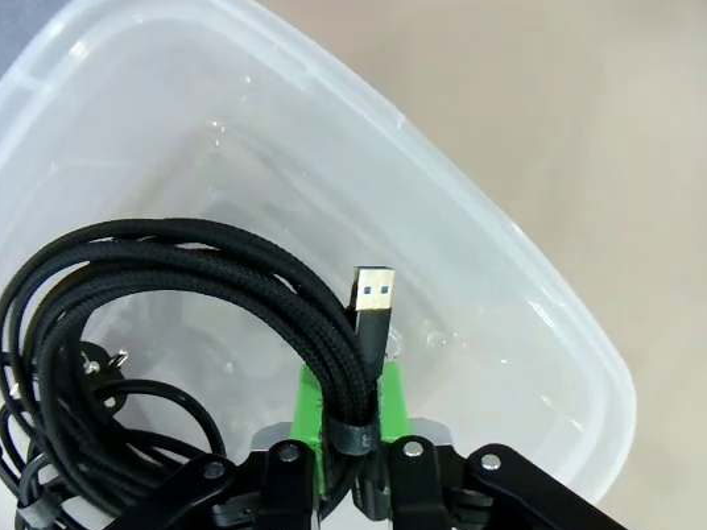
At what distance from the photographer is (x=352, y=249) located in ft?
0.712

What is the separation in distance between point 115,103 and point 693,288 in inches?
12.48

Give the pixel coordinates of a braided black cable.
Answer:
(131, 265)

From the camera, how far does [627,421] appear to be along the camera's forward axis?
0.125 m

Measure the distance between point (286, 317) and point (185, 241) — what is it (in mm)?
34

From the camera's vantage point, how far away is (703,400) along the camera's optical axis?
0.262m

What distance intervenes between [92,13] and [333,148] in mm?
124

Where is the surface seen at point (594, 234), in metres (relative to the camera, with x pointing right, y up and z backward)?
(0.130, 0.017, -0.236)

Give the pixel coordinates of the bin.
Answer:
[459,239]

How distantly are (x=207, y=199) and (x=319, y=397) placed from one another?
11.6 cm

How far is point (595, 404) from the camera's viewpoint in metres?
0.128

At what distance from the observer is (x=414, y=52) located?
0.216 m

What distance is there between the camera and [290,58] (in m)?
0.103

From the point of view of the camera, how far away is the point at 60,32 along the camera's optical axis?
95mm

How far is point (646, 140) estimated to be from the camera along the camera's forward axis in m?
0.231

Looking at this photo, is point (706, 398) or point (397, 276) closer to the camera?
point (397, 276)

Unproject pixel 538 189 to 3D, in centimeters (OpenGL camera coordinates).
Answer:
(9.5, 3.9, -23.0)

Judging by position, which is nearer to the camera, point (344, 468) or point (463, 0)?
point (344, 468)
